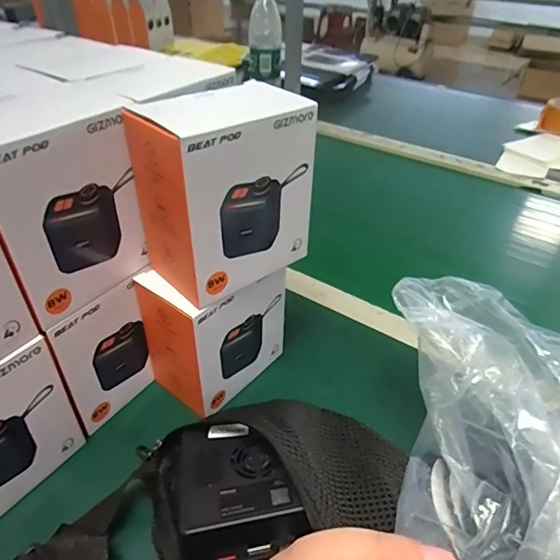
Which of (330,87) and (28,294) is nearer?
(28,294)

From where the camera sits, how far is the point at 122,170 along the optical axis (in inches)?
10.56

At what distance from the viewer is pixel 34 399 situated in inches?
10.77

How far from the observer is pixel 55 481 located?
0.31 meters

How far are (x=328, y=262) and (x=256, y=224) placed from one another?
0.41 meters

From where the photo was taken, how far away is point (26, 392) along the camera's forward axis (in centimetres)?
26.7

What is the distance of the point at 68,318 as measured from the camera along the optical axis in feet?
0.91

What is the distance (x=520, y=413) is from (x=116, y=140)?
0.855 ft

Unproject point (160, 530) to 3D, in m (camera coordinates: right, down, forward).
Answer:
(-0.066, 0.140, 0.247)

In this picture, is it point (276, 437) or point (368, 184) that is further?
point (368, 184)

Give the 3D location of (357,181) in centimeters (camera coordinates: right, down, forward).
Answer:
(11.8, -15.0, 67.4)

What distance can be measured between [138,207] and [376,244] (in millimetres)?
493

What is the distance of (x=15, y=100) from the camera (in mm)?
265

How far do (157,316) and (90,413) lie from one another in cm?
9.2

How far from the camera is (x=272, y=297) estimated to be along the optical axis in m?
0.35

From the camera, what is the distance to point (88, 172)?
25.0cm

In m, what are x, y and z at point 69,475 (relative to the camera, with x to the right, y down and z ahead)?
(-0.152, 0.141, 0.319)

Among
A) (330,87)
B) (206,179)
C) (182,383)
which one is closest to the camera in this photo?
(206,179)

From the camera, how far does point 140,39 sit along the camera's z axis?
126.7 centimetres

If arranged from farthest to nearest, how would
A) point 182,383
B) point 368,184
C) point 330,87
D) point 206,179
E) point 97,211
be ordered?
point 330,87
point 368,184
point 182,383
point 97,211
point 206,179

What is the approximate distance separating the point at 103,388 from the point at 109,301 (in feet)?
0.24

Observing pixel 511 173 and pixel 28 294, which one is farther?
pixel 511 173

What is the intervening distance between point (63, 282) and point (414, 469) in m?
0.25
